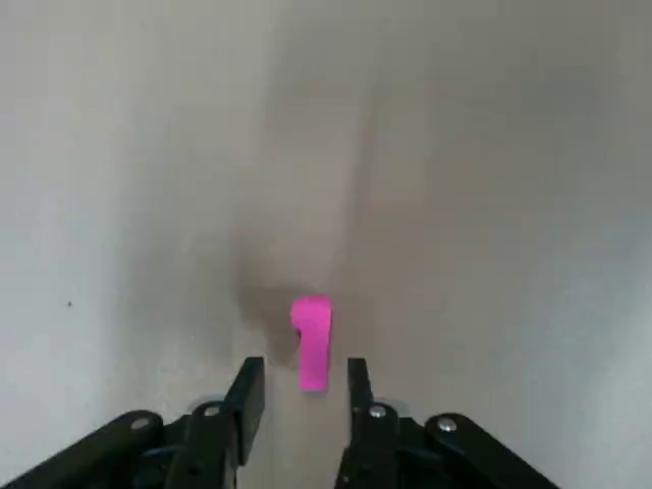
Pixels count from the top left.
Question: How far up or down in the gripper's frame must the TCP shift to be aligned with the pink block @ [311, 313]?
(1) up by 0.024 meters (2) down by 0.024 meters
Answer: 1

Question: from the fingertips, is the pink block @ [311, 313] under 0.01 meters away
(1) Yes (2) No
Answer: 2

